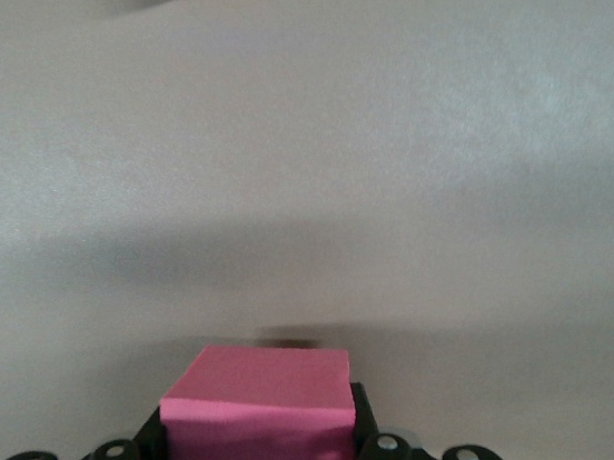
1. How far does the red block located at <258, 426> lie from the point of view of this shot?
12 centimeters, roughly.
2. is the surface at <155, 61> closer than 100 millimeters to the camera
no
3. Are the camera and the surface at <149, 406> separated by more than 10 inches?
no
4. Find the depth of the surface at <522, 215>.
Approximately 19 centimeters.
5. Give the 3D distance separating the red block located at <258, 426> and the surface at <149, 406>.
Best guess: 12 centimeters.
